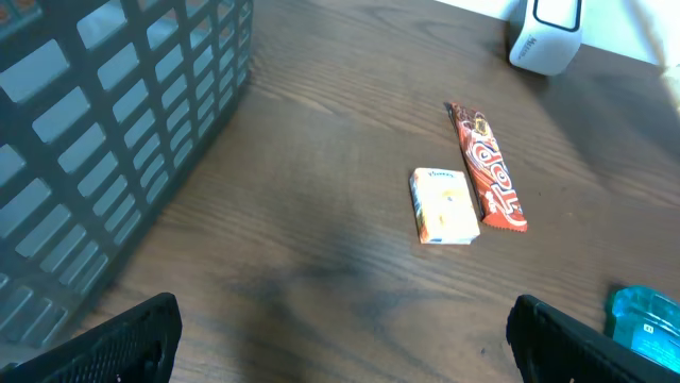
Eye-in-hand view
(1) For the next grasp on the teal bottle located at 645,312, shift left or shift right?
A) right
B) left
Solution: A
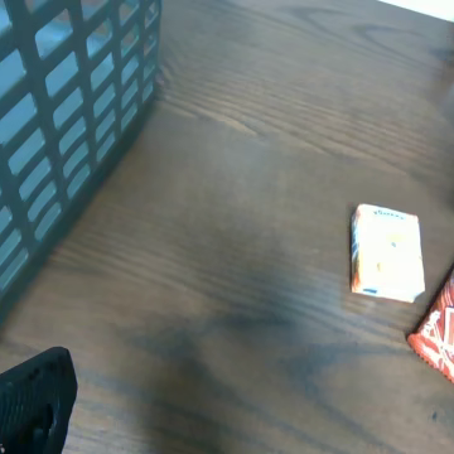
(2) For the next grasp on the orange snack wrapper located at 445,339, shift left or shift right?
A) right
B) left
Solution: A
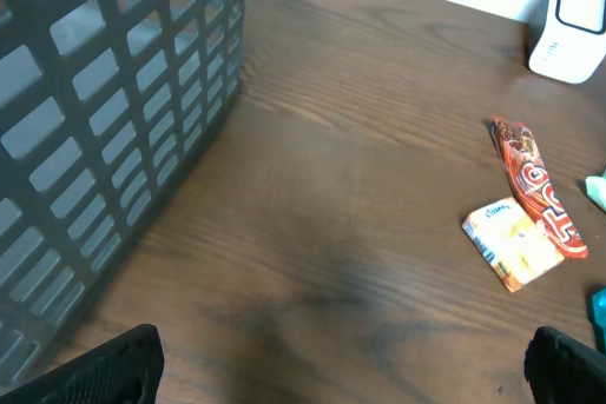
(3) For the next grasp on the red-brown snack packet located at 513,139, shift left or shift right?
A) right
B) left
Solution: A
